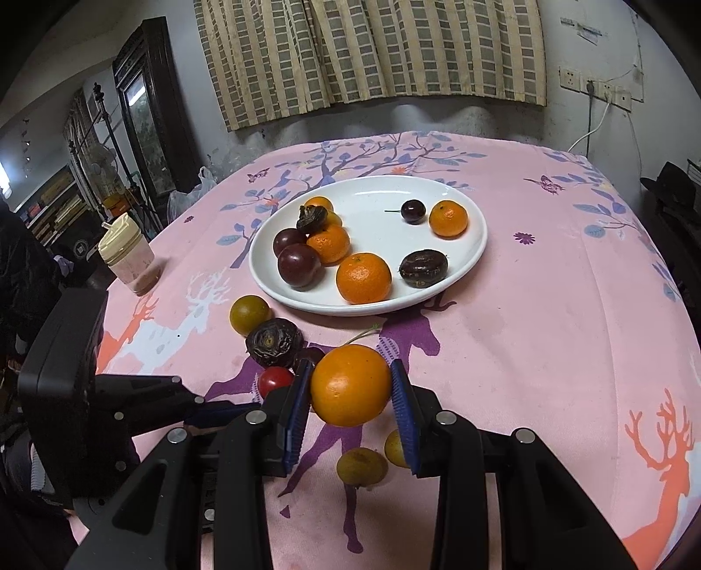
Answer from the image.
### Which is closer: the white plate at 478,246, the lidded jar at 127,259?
It looks like the white plate is nearer.

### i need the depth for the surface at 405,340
I'd say 8.0 in.

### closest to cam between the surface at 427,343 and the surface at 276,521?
Going with the surface at 276,521.

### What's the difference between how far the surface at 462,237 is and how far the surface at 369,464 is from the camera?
Close to 5.4 in.

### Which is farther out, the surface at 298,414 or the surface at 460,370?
The surface at 460,370 is deeper.

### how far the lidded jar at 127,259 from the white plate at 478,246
About 18.5 in.

